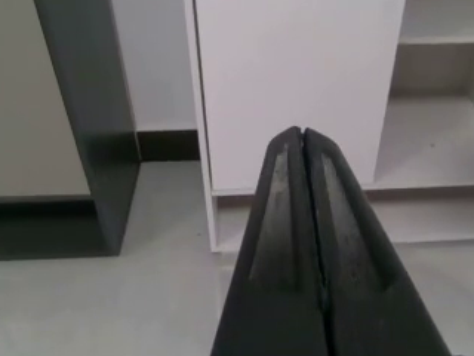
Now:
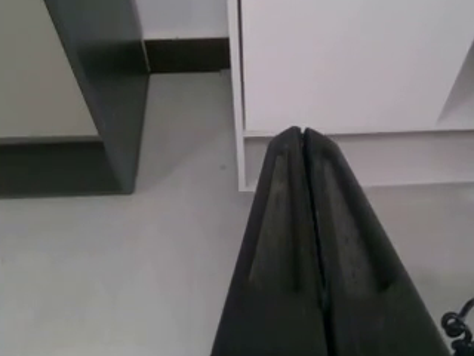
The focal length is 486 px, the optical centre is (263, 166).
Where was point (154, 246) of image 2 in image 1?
[133, 299]
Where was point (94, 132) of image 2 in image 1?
[86, 191]
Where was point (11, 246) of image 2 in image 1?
[4, 300]
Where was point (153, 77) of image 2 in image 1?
[143, 165]
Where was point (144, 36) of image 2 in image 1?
[137, 128]
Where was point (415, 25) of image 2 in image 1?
[339, 95]
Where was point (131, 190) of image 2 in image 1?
[117, 252]
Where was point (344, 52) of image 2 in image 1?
[286, 118]
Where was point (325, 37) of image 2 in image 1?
[270, 106]
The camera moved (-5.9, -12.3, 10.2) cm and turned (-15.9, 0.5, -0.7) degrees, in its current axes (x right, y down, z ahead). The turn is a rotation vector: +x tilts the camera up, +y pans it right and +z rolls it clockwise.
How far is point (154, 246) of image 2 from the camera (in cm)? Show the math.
Same point in image 1: (133, 299)
Lens distortion: small
With the camera's turn undone = (133, 299) rotated by (15.9, -0.5, 0.7) degrees = (132, 160)
Parallax in y = 160 - 246 = -86 px
Pixels from centre = 160 - 166 = -6 px
Depth = (focal length * move down - pixels from centre * move ahead) / parallax = (486 * (-12.3) - (-6) * 10.2) / (-86) = (-5977.8 - (-61.2)) / (-86) = -5916.6 / (-86) = 68.8 cm
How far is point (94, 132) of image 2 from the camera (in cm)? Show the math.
Same point in image 1: (86, 191)
Lens distortion: small
With the camera's turn undone = (86, 191) rotated by (15.9, -0.5, 0.7) degrees = (77, 52)
Parallax in y = 52 - 132 = -80 px
Pixels from centre = 52 - 166 = -114 px
Depth = (focal length * move down - pixels from centre * move ahead) / parallax = (486 * (-12.3) - (-114) * 10.2) / (-80) = (-5977.8 - (-1162.8)) / (-80) = -4815 / (-80) = 60.2 cm
